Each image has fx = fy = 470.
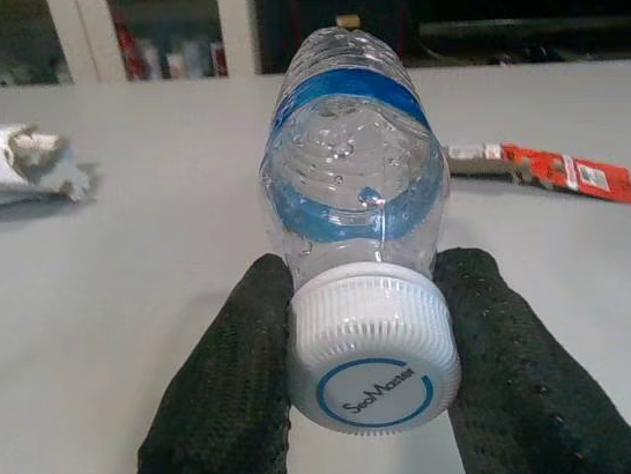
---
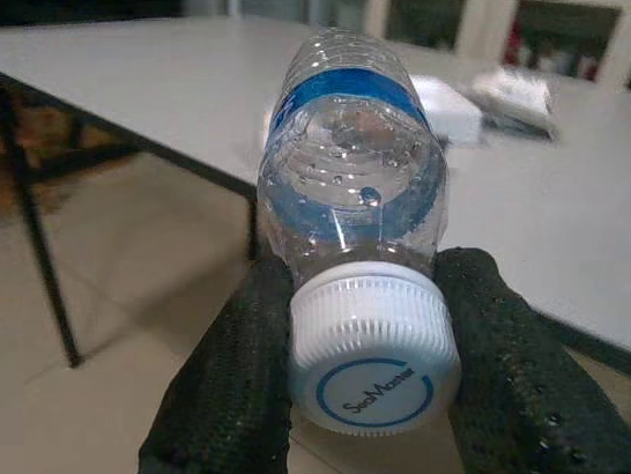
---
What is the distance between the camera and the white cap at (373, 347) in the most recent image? 6.9 cm.
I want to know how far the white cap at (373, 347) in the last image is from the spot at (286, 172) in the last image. 5.0 cm.
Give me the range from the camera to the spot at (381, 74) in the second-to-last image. 13.9 cm.
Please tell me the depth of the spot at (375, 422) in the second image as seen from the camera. 8.0 cm.
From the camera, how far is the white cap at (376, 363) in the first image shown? 7.1 cm.
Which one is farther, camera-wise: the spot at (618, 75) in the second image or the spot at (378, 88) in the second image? The spot at (618, 75) in the second image.
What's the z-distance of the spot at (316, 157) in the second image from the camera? 10.4 cm.
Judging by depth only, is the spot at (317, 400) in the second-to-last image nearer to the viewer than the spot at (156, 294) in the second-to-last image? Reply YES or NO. YES.
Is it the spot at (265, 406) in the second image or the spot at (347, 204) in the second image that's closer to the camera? The spot at (265, 406) in the second image.
